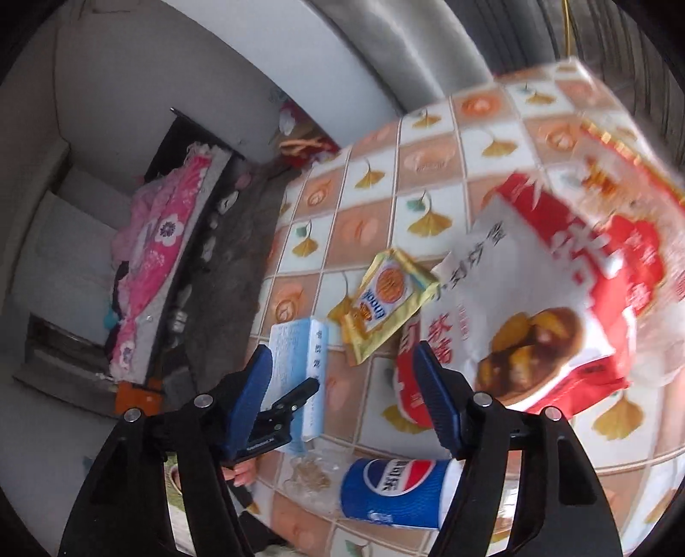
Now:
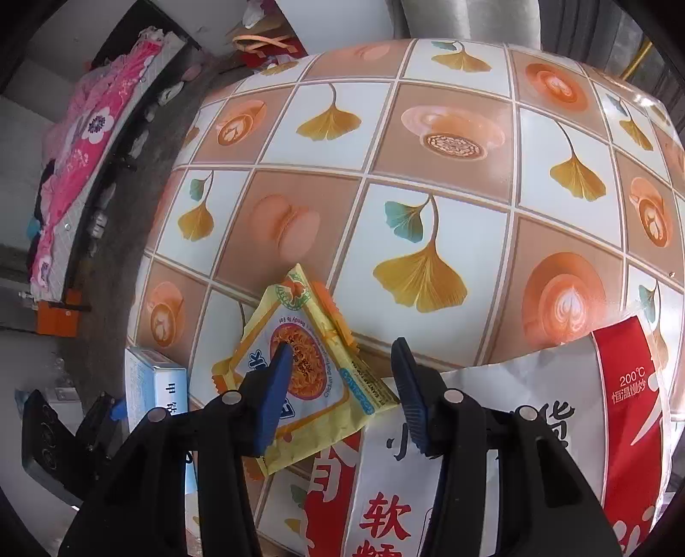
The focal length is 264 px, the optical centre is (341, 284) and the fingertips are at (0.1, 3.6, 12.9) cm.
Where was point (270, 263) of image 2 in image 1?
[356, 248]
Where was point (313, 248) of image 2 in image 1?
[377, 233]
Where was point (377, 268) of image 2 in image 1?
[408, 228]
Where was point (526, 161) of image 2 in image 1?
[467, 156]
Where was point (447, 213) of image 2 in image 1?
[434, 195]
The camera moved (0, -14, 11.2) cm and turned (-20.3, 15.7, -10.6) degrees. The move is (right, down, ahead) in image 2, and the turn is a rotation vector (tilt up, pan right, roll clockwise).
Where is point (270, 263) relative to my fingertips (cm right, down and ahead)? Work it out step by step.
Match in image 1: (356, 248)
Lens distortion: small
Corrected for the turn = (356, 248) rotated by (20.3, -15.7, 10.6) degrees = (297, 138)
Parallax in y = 138 - 263 = -125 px
Pixels from centre = 138 - 284 = -146 px
Depth = (focal length × move down - pixels from centre × move ahead) / parallax = (264 × (-14) - (-146) × 11.2) / (-125) = (-3696 - (-1635.2)) / (-125) = -2060.8 / (-125) = 16.5 cm
Right of the camera = (x - centre x) × depth / focal length = (270 - 341) × 16.5 / 264 = -4.4 cm
Down from the camera = (y - centre y) × depth / focal length = (263 - 284) × 16.5 / 264 = -1.3 cm
From the fingertips = (right, down, depth) - fingertips = (-4.4, -1.3, 16.5) - (0.1, 3.6, 12.9) = (-4.5, -4.9, 3.6) cm
Would closing now pinch that exact spot? no
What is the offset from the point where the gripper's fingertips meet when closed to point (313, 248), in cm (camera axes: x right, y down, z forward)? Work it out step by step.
Match in image 1: (377, 233)
Lens distortion: small
Corrected for the turn = (377, 233) rotated by (20.3, -15.7, 10.6) degrees = (323, 126)
Parallax in y = 126 - 248 = -122 px
Pixels from centre = 126 - 284 = -158 px
Depth = (focal length × move down - pixels from centre × move ahead) / parallax = (264 × (-14) - (-158) × 11.2) / (-122) = (-3696 - (-1769.6)) / (-122) = -1926.4 / (-122) = 15.8 cm
Right of the camera = (x - centre x) × depth / focal length = (313 - 341) × 15.8 / 264 = -1.7 cm
Down from the camera = (y - centre y) × depth / focal length = (248 - 284) × 15.8 / 264 = -2.2 cm
From the fingertips = (right, down, depth) - fingertips = (-1.7, -2.2, 15.8) - (0.1, 3.6, 12.9) = (-1.8, -5.8, 2.9) cm
Would closing now pinch that exact spot? no
